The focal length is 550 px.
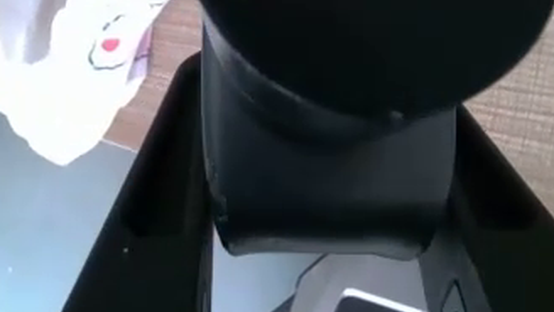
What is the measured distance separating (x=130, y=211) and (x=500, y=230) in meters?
0.057

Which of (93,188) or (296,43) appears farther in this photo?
(93,188)

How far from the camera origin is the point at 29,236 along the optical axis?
1704 millimetres

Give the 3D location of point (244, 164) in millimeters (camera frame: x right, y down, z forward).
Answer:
(-5, 1, 83)

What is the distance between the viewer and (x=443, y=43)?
0.055 m

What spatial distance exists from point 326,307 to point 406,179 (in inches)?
33.39

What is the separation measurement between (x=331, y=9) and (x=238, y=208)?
4.0 cm

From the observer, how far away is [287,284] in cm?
119.5

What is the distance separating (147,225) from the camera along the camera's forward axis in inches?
3.44

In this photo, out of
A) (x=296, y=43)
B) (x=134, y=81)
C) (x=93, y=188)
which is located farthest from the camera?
(x=93, y=188)

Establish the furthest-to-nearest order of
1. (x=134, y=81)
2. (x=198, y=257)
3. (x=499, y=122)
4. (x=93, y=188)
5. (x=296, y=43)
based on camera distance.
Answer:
(x=93, y=188) → (x=134, y=81) → (x=499, y=122) → (x=198, y=257) → (x=296, y=43)

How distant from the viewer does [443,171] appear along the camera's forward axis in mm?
85

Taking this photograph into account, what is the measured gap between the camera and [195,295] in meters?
0.076

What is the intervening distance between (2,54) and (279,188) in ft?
1.442

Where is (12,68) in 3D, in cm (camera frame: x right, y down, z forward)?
(-20.0, -6.6, 39.7)

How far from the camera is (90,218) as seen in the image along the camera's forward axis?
1.553 m

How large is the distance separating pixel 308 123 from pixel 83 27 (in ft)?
0.976

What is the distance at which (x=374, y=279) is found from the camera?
0.856 meters

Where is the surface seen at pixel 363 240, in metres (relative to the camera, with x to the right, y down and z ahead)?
(0.013, 0.013, 0.089)

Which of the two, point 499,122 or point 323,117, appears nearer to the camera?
point 323,117

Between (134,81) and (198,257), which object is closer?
(198,257)

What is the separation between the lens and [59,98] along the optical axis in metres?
0.360
